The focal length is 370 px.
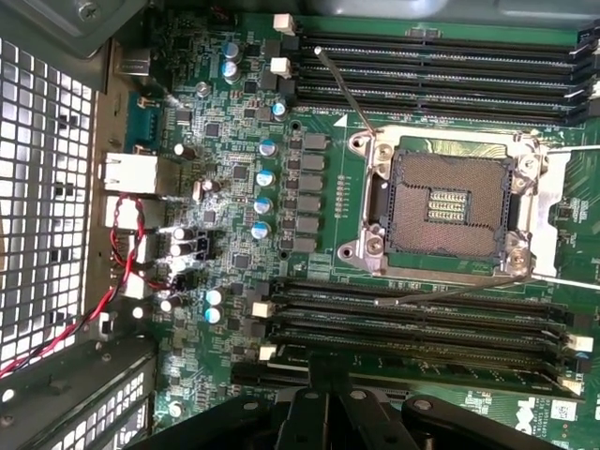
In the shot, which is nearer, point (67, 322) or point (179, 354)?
point (67, 322)

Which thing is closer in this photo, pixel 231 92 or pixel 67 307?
pixel 67 307

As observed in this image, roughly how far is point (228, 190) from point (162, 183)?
0.110 ft

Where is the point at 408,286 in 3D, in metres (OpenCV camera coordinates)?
(0.055, 0.029, 0.187)

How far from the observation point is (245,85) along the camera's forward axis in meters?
0.19

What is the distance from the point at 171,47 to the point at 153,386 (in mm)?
182

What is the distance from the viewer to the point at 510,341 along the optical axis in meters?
0.18

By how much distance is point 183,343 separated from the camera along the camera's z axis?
0.20m

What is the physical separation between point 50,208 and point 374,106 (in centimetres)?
15.0

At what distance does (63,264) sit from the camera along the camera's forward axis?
5.89 inches

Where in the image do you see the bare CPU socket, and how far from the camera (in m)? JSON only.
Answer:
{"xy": [449, 202], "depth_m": 0.184}

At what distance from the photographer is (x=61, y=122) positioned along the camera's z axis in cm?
14.1

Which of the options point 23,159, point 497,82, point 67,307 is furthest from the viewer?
point 497,82

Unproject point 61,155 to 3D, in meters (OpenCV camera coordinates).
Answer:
(-0.093, -0.029, 0.143)

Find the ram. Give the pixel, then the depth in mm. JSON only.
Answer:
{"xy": [422, 364], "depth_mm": 181}

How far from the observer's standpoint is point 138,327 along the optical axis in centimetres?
19.8

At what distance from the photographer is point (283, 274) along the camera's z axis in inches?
7.57

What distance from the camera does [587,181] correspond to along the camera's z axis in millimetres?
180

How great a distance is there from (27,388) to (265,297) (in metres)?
0.10
